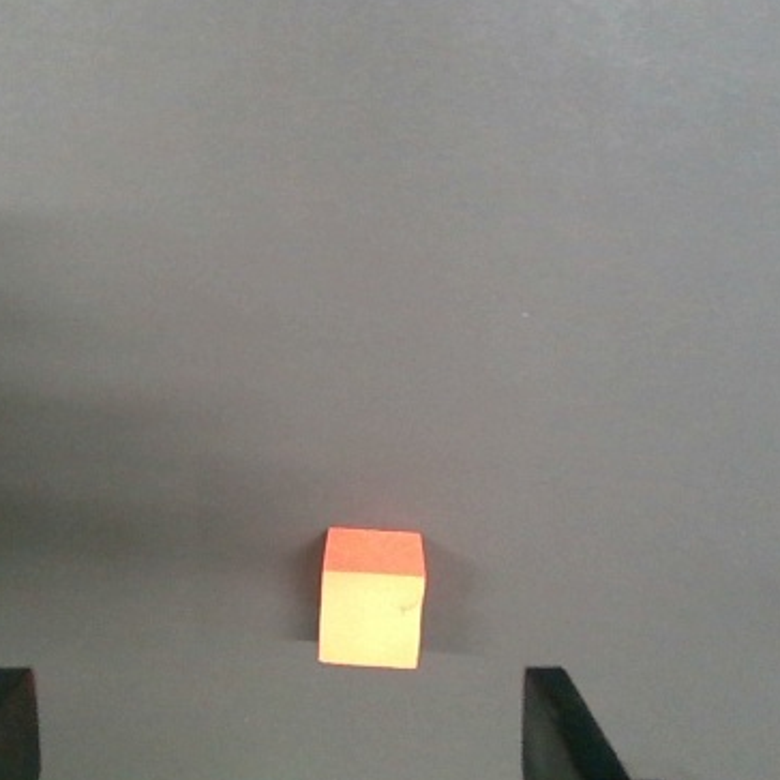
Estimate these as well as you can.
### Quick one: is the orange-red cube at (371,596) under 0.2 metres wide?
yes

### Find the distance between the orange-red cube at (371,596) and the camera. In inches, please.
~19.5 inches

